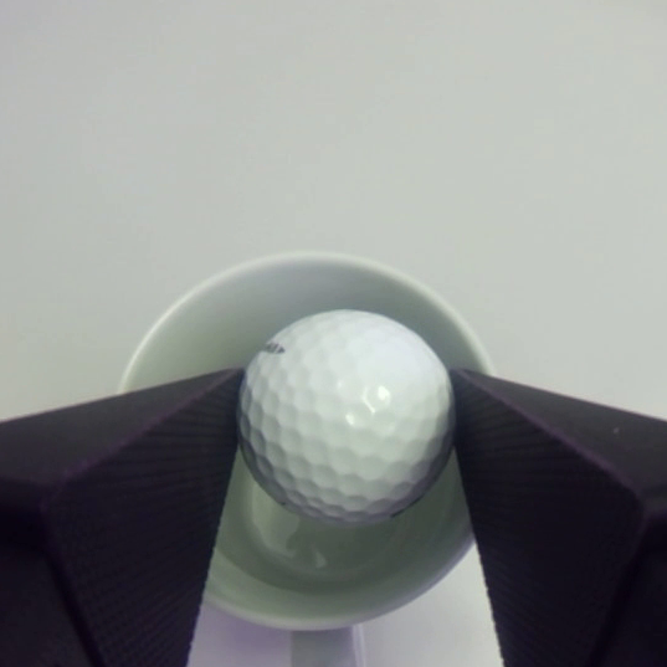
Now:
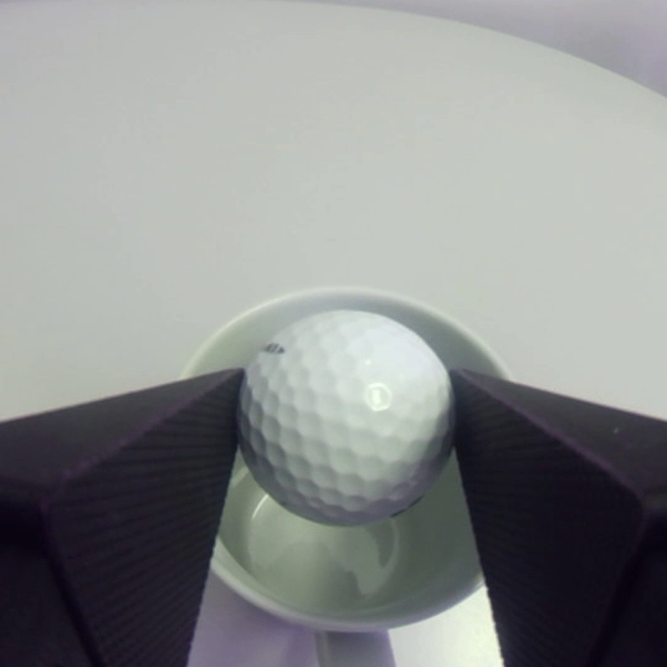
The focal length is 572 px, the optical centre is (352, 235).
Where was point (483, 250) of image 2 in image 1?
[487, 175]
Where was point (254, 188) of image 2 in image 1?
[244, 132]
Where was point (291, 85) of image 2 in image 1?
[281, 17]
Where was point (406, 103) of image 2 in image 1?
[403, 23]
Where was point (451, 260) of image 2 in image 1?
[452, 189]
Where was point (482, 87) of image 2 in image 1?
out of view
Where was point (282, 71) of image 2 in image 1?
[272, 4]
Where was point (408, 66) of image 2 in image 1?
out of view
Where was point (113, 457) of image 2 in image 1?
on the gripper
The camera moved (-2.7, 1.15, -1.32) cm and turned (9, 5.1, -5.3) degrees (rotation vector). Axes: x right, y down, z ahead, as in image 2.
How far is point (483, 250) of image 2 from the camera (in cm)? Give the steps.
Match in image 1: (487, 175)
Lens distortion: small
Corrected for the turn = (487, 175) rotated by (-9, -5.1, 5.3) degrees = (435, 275)
Parallax in x = 435 - 483 = -48 px
Pixels from centre = 435 - 352 = 83 px
Depth = (focal length * move right - pixels from centre * move ahead) / parallax = (572 * (-2.7) - 83 * (-1.32)) / (-48) = (-1544.4 - (-109.56)) / (-48) = -1434.84 / (-48) = 29.9 cm
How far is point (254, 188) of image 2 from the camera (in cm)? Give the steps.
Match in image 1: (244, 132)
Lens distortion: small
Corrected for the turn = (244, 132) rotated by (-9, -5.1, 5.3) degrees = (199, 210)
Parallax in x = 199 - 254 = -55 px
Pixels from centre = 199 - 352 = -153 px
Depth = (focal length * move right - pixels from centre * move ahead) / parallax = (572 * (-2.7) - (-153) * (-1.32)) / (-55) = (-1544.4 - 201.96) / (-55) = -1746.36 / (-55) = 31.8 cm
